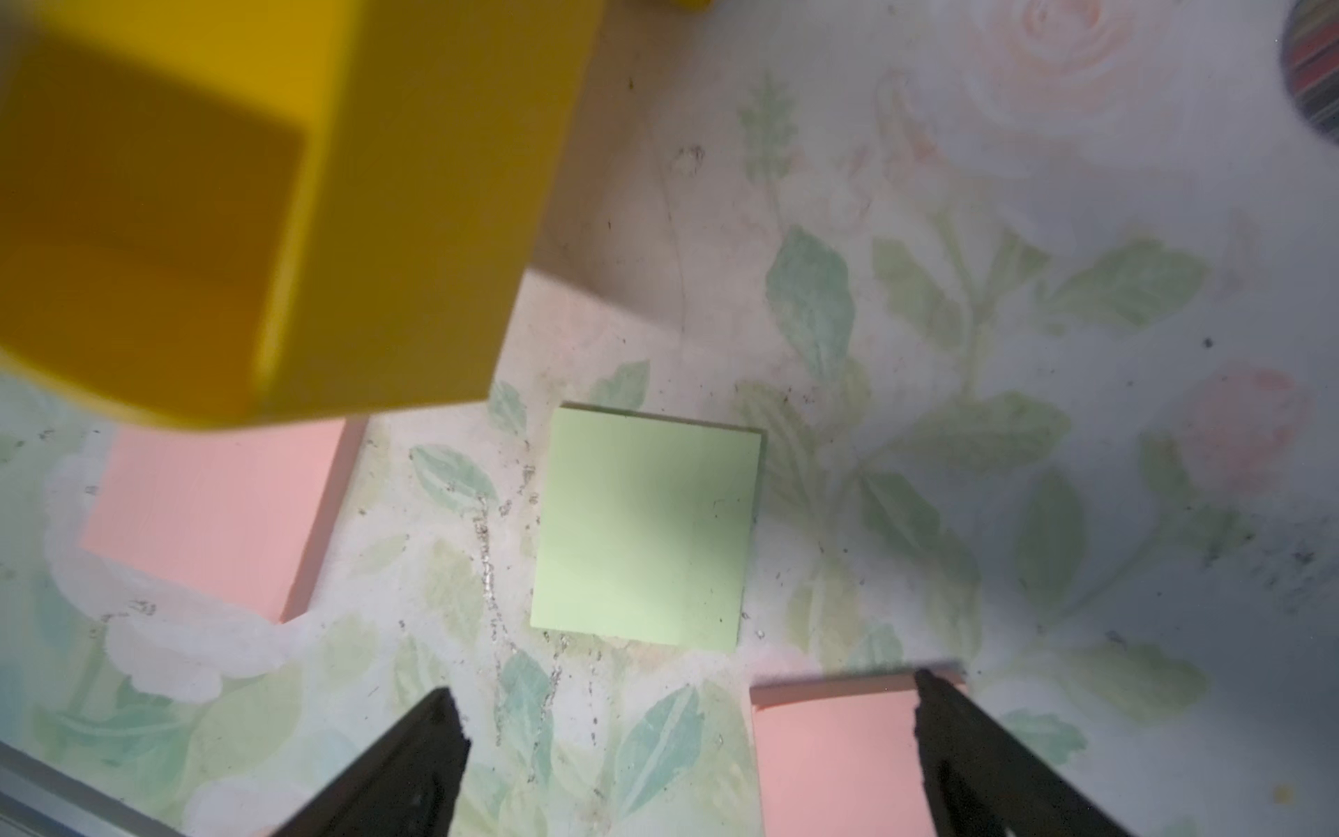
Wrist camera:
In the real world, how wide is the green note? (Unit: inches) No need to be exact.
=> 3 inches
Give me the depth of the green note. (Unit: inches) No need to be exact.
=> 7 inches
